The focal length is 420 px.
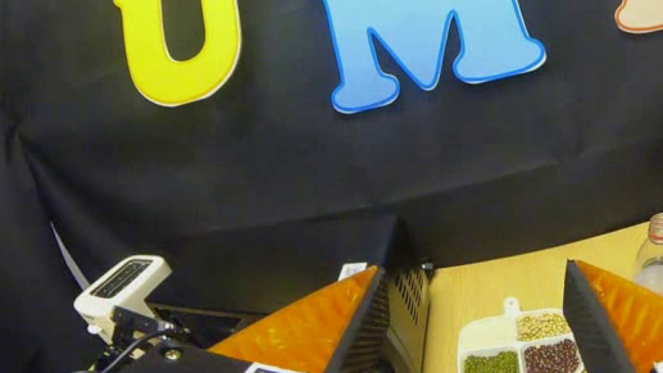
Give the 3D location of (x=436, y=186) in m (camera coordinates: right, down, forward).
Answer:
(0.166, 0.002, 0.641)

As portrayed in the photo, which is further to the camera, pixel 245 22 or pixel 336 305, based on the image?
pixel 245 22

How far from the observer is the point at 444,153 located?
2.010 ft

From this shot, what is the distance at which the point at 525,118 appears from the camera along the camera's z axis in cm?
55.5

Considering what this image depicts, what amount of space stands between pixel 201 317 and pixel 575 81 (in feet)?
2.082

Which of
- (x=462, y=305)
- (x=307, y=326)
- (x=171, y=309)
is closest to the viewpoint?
(x=307, y=326)

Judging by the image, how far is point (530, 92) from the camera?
1.758 ft

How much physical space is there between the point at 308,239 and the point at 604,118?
49.2 centimetres

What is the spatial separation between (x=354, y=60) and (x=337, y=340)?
1.768 feet

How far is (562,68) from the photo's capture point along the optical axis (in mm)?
505

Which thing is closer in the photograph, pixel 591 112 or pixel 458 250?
pixel 591 112

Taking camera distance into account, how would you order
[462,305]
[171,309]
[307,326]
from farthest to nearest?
[462,305] > [171,309] > [307,326]

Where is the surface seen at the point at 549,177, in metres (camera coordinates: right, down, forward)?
(0.340, -0.006, 0.586)

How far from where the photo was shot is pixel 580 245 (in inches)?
24.37

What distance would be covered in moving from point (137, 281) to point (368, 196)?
0.439 metres

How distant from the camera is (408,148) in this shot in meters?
0.624

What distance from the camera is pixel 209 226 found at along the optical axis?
31.63 inches

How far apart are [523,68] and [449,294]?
425 mm

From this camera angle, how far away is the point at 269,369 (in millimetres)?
91

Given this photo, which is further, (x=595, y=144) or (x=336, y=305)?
(x=595, y=144)

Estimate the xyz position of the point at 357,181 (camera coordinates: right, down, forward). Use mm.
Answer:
(42, -9, 673)

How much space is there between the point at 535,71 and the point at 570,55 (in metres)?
0.061

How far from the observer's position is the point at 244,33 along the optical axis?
0.620 meters
